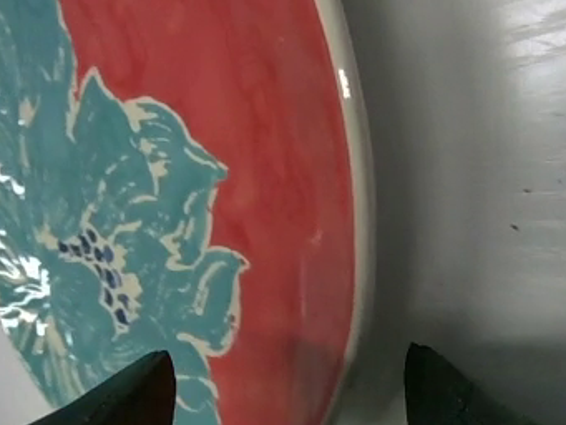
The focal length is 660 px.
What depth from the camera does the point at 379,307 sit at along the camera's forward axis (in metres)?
0.152

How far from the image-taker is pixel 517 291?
0.125 m

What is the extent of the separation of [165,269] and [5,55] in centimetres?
10.3

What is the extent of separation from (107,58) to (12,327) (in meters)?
0.127

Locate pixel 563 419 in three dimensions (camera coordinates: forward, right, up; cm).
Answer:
(12.2, 5.5, -4.0)

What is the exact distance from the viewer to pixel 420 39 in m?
0.131

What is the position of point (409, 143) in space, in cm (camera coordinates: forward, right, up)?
(13.7, 2.6, 1.4)

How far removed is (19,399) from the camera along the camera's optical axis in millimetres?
353

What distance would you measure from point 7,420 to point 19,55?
236mm

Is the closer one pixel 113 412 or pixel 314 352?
pixel 113 412

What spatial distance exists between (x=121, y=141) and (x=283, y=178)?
0.254 feet

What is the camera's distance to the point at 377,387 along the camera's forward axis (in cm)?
15.7

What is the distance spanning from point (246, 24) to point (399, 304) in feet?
0.229

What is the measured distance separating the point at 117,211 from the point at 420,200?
112 millimetres

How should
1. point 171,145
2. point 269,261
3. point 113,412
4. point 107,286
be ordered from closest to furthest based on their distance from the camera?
point 113,412 < point 269,261 < point 171,145 < point 107,286

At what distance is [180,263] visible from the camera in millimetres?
194

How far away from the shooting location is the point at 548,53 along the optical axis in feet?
0.371

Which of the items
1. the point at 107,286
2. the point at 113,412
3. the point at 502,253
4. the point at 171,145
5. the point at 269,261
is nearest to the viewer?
the point at 113,412

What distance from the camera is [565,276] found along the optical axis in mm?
117

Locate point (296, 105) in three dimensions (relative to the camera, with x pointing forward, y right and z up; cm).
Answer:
(13.8, 0.3, 2.2)

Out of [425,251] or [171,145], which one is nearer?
[425,251]

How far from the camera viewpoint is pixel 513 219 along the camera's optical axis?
0.403 ft

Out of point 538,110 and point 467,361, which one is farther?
point 467,361
